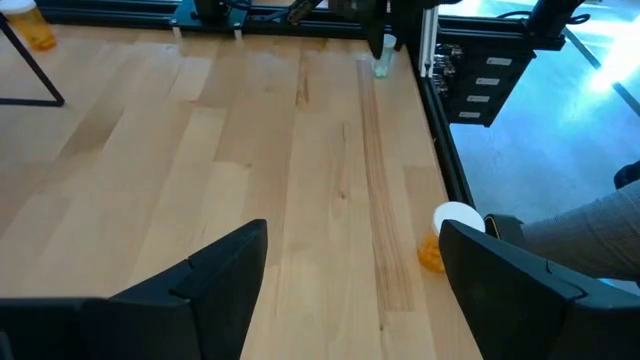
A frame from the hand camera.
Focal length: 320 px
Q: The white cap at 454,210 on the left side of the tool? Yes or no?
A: no
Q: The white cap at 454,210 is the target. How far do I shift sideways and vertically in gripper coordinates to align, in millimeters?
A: right by 109 mm, down by 68 mm
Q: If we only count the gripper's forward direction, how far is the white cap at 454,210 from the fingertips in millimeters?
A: ~171 mm
